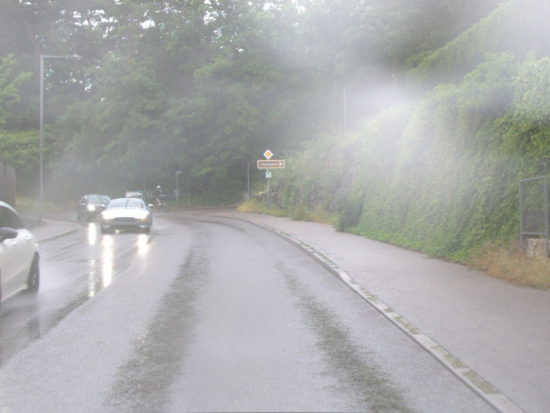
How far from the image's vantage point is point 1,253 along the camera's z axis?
14.2 meters

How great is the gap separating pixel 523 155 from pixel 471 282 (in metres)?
3.41

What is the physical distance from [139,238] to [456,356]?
34534 millimetres

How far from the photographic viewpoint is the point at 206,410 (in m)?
8.24

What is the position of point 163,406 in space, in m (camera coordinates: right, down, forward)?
(-0.79, 1.40, 8.32)

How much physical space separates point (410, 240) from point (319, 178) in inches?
1036

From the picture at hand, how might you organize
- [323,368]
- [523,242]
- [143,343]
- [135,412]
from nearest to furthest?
[135,412], [323,368], [143,343], [523,242]

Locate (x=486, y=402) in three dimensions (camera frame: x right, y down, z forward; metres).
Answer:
(1.51, 1.39, 8.46)

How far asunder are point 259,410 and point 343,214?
36.1m

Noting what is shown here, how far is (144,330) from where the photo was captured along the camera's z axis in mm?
12943

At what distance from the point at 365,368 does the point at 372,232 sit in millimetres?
23075

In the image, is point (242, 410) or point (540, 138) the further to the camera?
point (540, 138)

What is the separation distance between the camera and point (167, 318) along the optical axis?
1388 centimetres

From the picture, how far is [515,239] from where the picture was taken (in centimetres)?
1964

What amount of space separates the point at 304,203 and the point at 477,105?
1421 inches

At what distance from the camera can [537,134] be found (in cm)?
1975

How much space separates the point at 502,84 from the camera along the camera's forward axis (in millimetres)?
21462

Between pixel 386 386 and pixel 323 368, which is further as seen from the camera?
pixel 323 368

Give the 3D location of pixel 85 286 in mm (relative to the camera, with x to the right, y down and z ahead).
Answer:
(-2924, 1224, 18140)

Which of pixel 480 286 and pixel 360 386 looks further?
pixel 480 286

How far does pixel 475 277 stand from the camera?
1843cm

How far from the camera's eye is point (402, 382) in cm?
940

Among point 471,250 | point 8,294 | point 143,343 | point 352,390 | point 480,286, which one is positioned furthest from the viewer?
point 471,250
